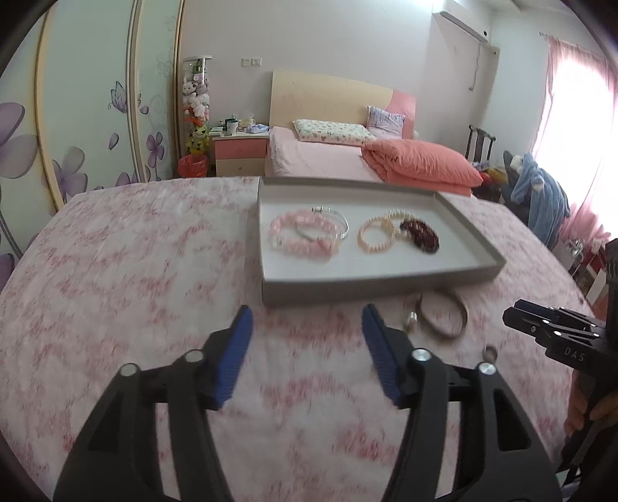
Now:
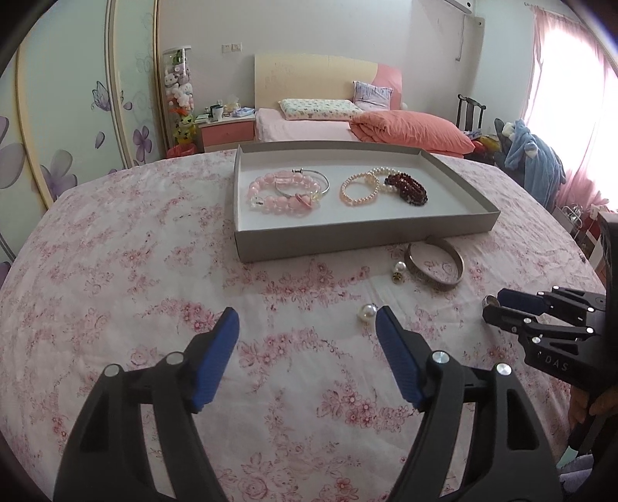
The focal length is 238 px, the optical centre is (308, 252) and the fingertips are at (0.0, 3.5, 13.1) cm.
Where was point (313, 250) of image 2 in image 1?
[332, 298]
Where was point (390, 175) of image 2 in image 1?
[405, 220]
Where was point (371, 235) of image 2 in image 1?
[386, 285]
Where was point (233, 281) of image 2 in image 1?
[256, 324]
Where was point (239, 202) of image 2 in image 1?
[262, 242]
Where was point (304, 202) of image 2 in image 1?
[325, 248]
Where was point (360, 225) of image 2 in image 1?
[377, 276]
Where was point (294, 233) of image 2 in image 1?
[316, 282]
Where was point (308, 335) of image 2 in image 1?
[326, 380]
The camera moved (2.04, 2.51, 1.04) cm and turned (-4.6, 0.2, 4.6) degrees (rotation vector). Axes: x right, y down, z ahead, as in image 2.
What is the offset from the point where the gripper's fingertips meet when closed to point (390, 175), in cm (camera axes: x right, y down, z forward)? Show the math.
In image 1: (405, 220)
Lens distortion: too large to triangulate
Depth ≈ 31.5 cm
Right of the camera ≈ 11.8 cm
Down from the camera ≈ -11.0 cm
Offset = (right, down, depth) − fingertips = (11.8, -11.0, 31.5) − (0.0, 3.5, 13.1) = (11.8, -14.5, 18.4) cm
Would closing now pinch that exact spot? no
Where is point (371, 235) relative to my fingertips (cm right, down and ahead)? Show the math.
In image 1: (386, 285)
Lens distortion: too large to triangulate
Depth ≈ 20.7 cm
Right of the camera = (x − centre x) × depth ÷ focal length = (371 − 308) × 20.7 ÷ 238 = 5.5 cm
Down from the camera = (y − centre y) × depth ÷ focal length = (235 − 252) × 20.7 ÷ 238 = -1.5 cm
Offset = (right, down, depth) − fingertips = (5.5, -1.5, 20.7) − (0.0, 3.5, 13.1) = (5.5, -5.0, 7.6) cm
Would closing now pinch that exact spot? no
